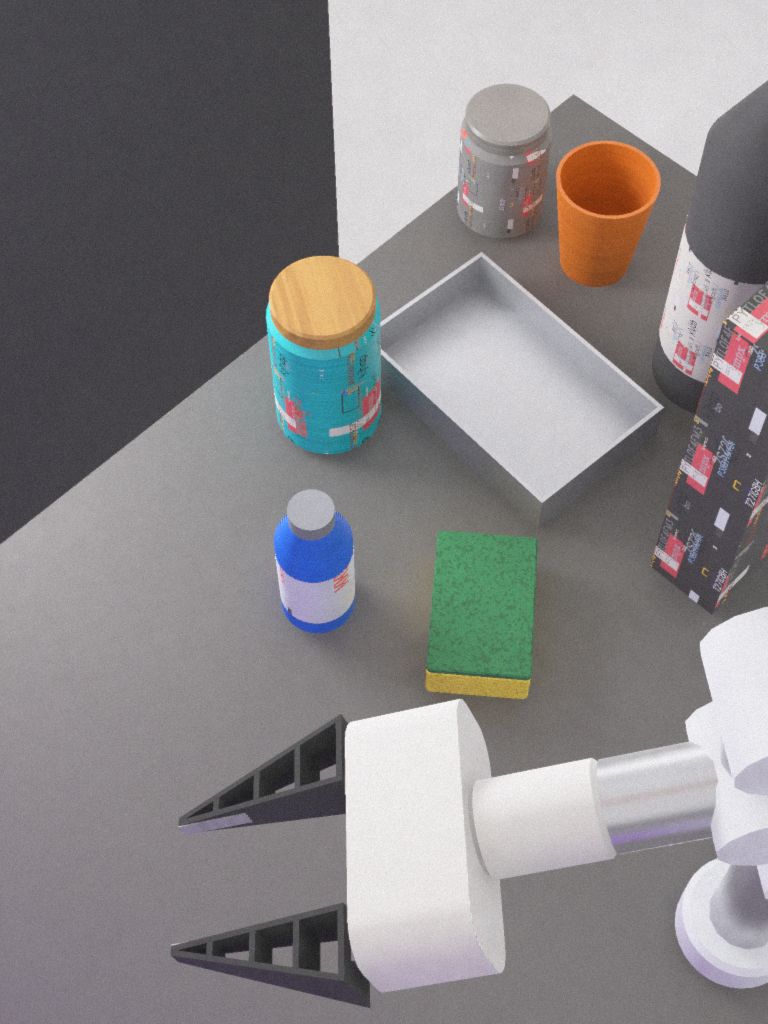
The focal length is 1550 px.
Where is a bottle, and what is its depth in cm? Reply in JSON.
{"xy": [315, 563], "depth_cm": 98.7}
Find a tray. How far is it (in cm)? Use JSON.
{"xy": [513, 388], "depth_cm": 116.5}
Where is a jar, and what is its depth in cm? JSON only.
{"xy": [325, 354], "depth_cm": 103.2}
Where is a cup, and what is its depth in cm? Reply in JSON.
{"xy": [607, 192], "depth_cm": 120.7}
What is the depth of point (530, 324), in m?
1.192
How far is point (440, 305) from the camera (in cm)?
119.8
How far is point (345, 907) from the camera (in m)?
0.701
